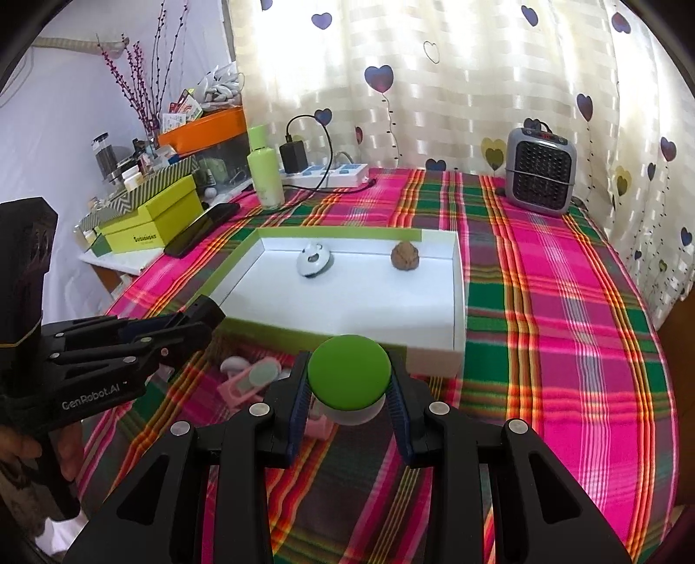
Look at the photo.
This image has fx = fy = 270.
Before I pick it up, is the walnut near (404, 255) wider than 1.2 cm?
yes
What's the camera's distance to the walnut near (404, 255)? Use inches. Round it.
about 10 in
